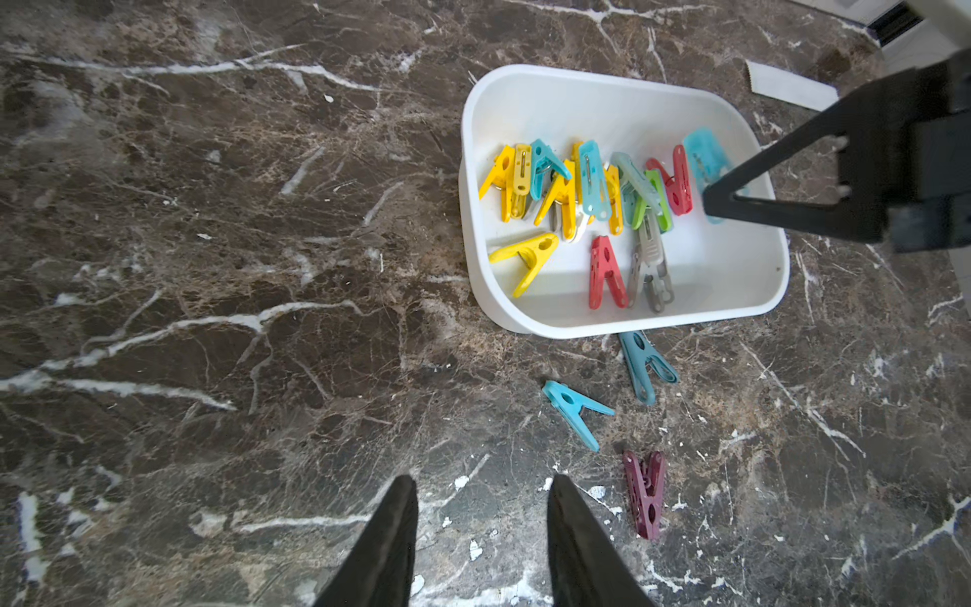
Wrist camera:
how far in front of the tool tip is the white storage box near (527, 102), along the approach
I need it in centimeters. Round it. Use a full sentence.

Along where the gripper points, the separation between its tips and the white storage box near (527, 102) is 21 centimeters.

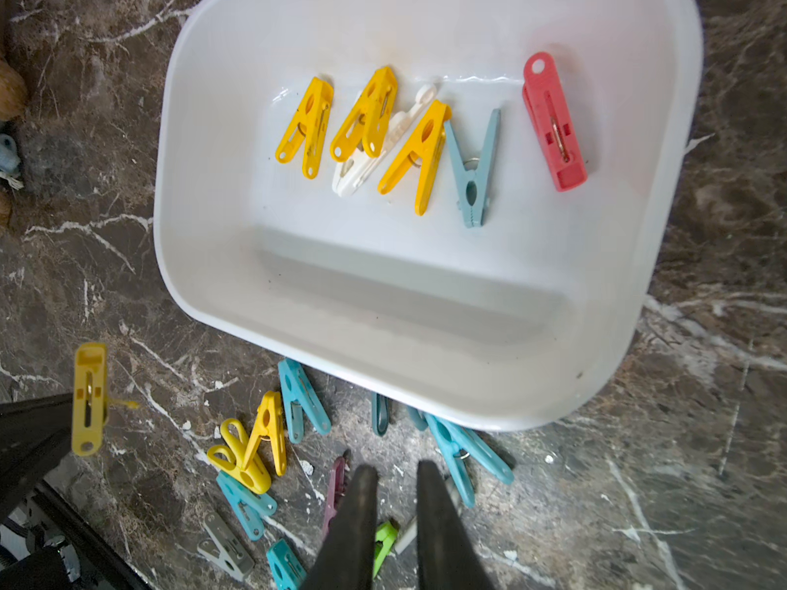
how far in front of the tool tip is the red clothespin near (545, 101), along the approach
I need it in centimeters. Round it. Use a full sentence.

Along where the gripper points, the separation between its tips and the red clothespin near (545, 101) is 10 centimeters.

